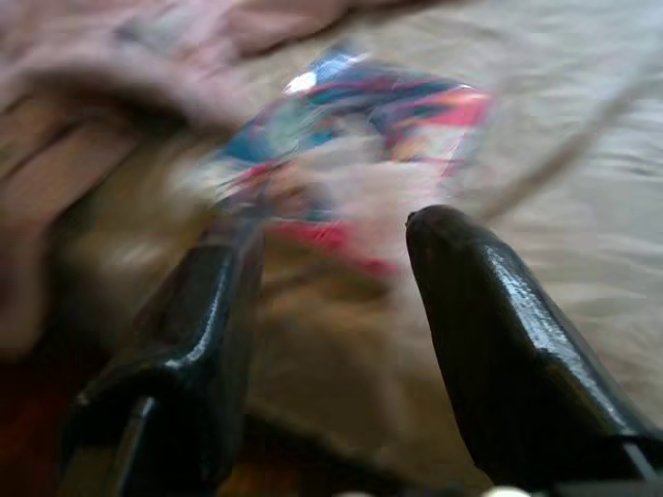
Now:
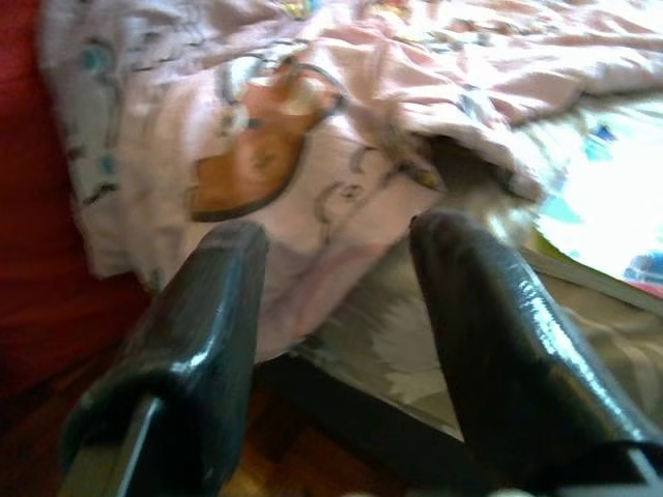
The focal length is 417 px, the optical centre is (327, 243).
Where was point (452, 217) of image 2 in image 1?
on the gripper
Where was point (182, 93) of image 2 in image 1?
out of view
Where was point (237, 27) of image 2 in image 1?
out of view
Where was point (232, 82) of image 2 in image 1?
out of view
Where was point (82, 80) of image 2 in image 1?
out of view
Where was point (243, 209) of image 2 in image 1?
out of view
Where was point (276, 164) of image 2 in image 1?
out of view
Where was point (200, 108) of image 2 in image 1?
out of view
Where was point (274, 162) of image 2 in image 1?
out of view
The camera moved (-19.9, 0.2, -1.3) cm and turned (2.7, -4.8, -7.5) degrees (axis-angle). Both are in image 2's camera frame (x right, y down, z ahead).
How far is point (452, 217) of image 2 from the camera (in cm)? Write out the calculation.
In image 1: it moves with the camera, so can't triangulate
Depth by eye ≈ 8.8 cm
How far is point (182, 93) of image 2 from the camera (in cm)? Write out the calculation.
In image 1: out of view, so can't triangulate
Depth by eye ≈ 44.7 cm
